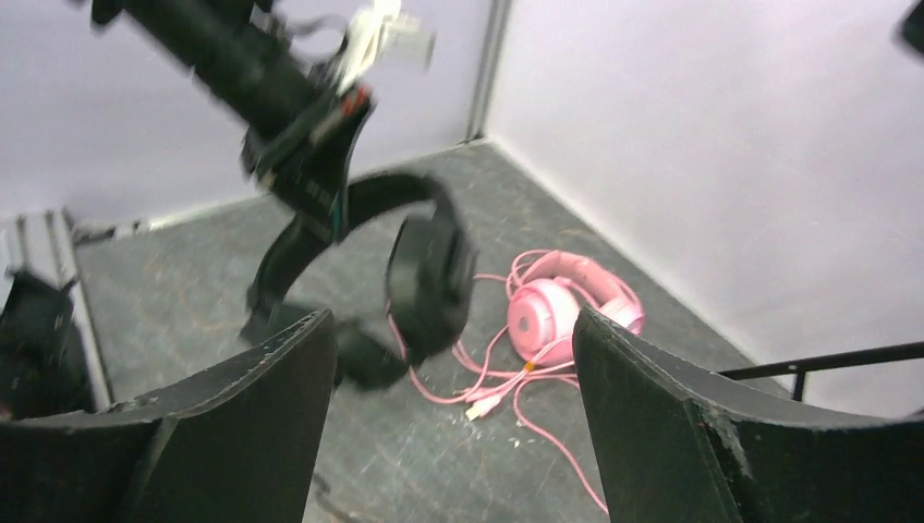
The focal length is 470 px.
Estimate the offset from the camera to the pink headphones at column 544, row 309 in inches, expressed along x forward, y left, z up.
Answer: (21.2, -3.8, -2.1)
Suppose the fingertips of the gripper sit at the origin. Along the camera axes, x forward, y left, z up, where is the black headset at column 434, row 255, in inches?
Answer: (4.6, 0.5, 0.8)
